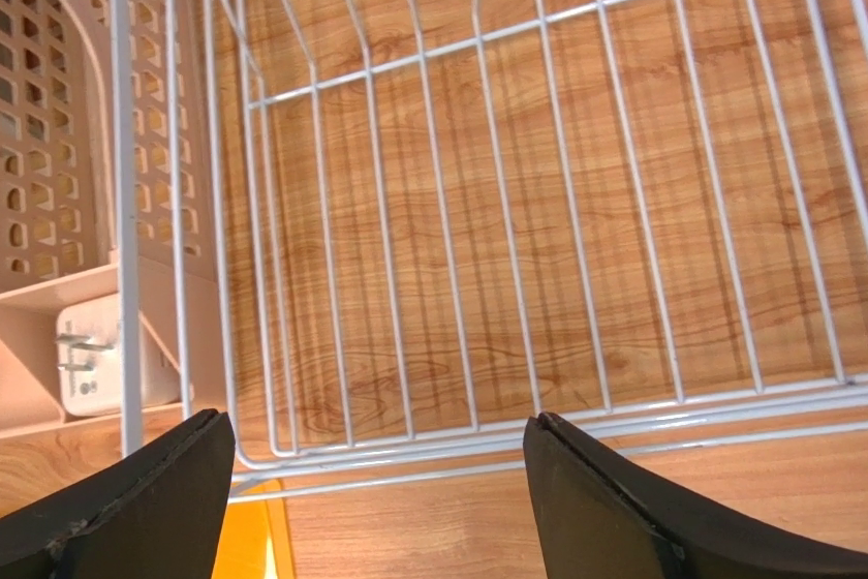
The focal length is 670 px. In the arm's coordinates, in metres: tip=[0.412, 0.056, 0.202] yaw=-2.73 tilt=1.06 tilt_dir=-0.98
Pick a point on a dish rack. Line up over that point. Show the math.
Dish rack: at (612, 204)
Spot straight below the gripper: (494, 439)
Gap right in the picture ~ 0.060 m
Gap up in the picture ~ 0.110 m
Picture right, in the arm's axes = (cos(yaw), sin(yaw)) = (cos(-2.73), sin(-2.73)) = (-0.916, -0.400)
Picture up, in the arm's axes = (-sin(yaw), cos(yaw)) = (0.400, -0.916)
Move = gap right * picture right + gap up * picture up = 0.060 * (-0.916, -0.400) + 0.110 * (0.400, -0.916) = (-0.011, -0.125) m
Target = tip + move = (0.412, 0.056) + (-0.011, -0.125) = (0.401, -0.069) m
Length of the move = sqrt((-0.011)**2 + (-0.125)**2) = 0.125 m
Lined up already (within 0.02 m)? 0.125 >= 0.02, so no
